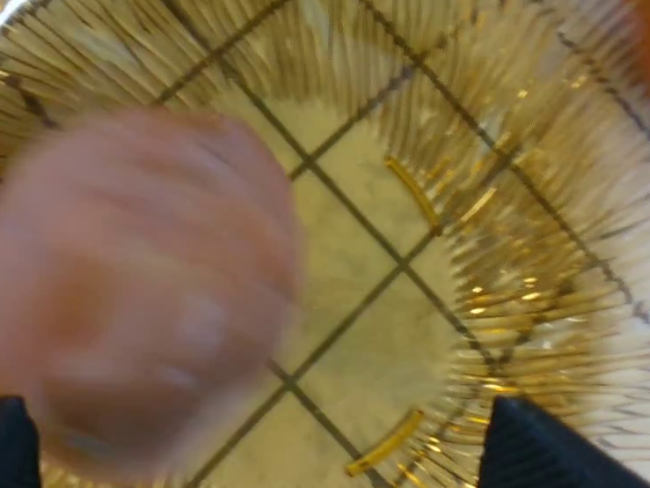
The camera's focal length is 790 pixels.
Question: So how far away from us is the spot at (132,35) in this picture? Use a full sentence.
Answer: From the viewpoint of this photo, the spot at (132,35) is 0.213 meters away.

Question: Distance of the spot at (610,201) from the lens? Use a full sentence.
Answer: The distance from the camera to the spot at (610,201) comes out to 0.247 meters.

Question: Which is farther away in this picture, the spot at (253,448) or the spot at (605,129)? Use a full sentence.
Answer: Of the spot at (253,448) and the spot at (605,129), the more distant from the viewpoint is the spot at (605,129).

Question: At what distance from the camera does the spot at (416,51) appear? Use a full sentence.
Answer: The estimated depth of the spot at (416,51) from the camera is 0.245 meters.

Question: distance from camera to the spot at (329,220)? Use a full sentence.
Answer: The spot at (329,220) lies at roughly 0.225 meters from the camera.

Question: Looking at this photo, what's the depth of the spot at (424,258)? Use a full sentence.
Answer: The spot at (424,258) lies at roughly 0.233 meters from the camera.

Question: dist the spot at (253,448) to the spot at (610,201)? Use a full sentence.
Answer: From the spot at (253,448) to the spot at (610,201) it is 0.129 meters.

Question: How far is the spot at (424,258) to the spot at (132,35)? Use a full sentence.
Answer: Between the spot at (424,258) and the spot at (132,35), the distance is 0.103 meters.

